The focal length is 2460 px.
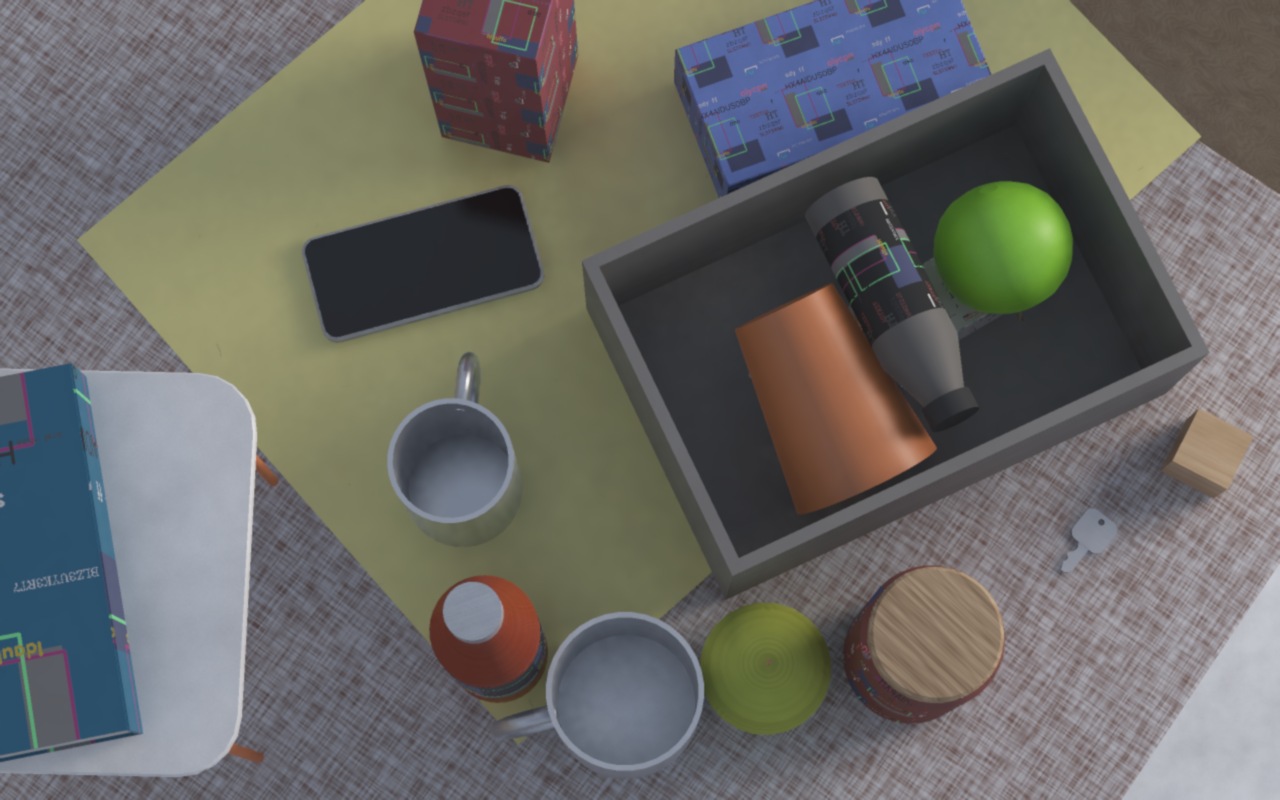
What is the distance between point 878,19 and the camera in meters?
1.494

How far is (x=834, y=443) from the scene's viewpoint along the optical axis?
1396 millimetres

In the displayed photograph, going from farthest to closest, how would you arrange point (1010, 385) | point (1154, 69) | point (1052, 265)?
point (1154, 69)
point (1010, 385)
point (1052, 265)

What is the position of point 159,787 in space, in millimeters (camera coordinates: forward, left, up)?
(1468, 287, -231)

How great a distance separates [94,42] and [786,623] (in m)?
0.574

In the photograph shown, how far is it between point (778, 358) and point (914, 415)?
0.291 feet

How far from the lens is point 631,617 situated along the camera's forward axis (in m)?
1.383

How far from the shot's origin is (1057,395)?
4.952ft

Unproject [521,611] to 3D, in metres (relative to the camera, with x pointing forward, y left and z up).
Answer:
(1.328, 0.064, -0.114)

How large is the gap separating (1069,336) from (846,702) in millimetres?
265

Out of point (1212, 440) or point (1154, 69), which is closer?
point (1212, 440)

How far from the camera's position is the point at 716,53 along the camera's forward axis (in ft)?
4.889

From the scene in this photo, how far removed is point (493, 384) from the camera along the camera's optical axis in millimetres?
1514

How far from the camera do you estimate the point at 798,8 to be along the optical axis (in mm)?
1496

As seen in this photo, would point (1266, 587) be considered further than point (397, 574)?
Yes

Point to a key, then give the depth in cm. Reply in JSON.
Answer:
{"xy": [1089, 537], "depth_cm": 149.3}

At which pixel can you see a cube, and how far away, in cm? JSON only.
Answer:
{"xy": [1206, 453], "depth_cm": 146.9}

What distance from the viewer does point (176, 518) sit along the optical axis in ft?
4.174

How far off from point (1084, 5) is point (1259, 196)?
0.577 metres
